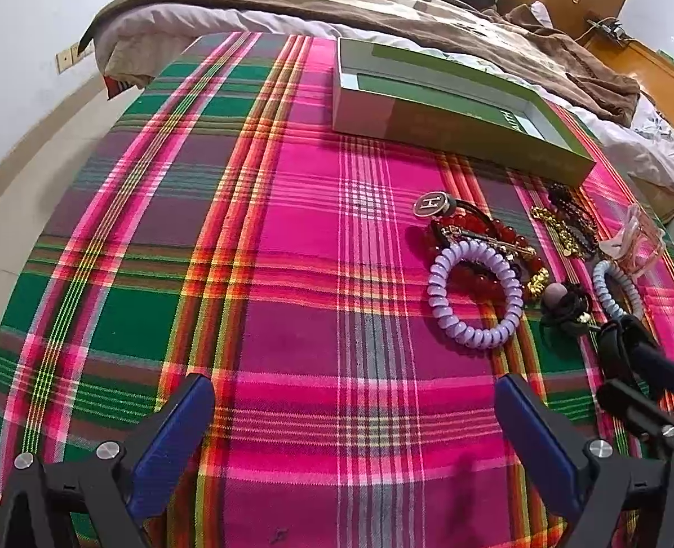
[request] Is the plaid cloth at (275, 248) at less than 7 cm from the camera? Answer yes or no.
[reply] No
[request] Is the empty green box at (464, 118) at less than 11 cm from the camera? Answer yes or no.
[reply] No
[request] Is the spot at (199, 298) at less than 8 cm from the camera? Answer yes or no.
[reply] No
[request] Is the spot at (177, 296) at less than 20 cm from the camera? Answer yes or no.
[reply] Yes
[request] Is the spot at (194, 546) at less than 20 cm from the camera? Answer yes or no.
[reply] Yes
